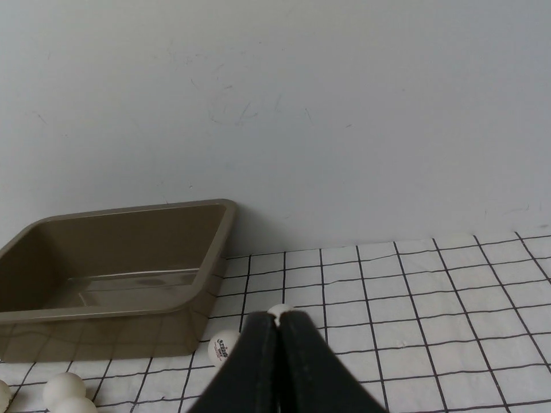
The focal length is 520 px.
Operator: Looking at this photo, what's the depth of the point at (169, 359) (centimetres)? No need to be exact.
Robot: 56 centimetres
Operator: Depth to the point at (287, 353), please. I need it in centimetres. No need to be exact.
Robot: 10 centimetres
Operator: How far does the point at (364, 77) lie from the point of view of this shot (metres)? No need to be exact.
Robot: 0.59 metres
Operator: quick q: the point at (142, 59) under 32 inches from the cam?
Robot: yes
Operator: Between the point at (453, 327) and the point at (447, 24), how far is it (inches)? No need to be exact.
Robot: 12 inches
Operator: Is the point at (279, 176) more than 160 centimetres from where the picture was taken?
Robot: no
